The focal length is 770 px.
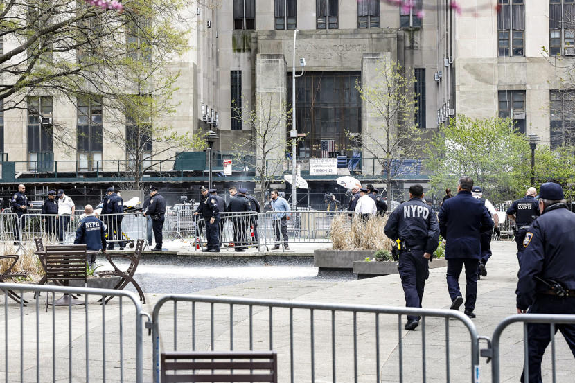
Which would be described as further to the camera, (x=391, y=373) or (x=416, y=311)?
(x=391, y=373)

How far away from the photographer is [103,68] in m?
23.3

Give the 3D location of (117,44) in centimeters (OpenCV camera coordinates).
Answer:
(-487, -421, 2182)

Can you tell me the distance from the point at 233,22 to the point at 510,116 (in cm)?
2500

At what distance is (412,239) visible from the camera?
940 cm

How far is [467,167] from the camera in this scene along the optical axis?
41530 mm

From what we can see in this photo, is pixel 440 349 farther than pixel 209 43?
No

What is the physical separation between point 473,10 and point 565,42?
52.8 meters

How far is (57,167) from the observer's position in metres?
54.7

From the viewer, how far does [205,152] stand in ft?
175

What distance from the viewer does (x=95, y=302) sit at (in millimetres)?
8628

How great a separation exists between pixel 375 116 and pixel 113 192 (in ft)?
106

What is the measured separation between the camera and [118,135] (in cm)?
4483

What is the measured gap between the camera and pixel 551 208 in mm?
6294

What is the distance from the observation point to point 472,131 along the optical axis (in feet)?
140

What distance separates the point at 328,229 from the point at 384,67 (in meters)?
33.8

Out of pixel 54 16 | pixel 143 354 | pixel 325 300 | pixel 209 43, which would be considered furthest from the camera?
pixel 209 43

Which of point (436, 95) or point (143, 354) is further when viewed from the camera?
point (436, 95)

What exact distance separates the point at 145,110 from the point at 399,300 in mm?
15106

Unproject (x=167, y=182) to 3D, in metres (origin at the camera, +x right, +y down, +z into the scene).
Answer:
(-7.91, -0.59, 50.24)

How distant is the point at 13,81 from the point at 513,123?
3315 cm

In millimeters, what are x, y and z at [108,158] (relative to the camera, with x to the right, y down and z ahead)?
(-12641, -2346, 53840)

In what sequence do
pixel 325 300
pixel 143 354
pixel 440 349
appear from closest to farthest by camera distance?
1. pixel 143 354
2. pixel 440 349
3. pixel 325 300
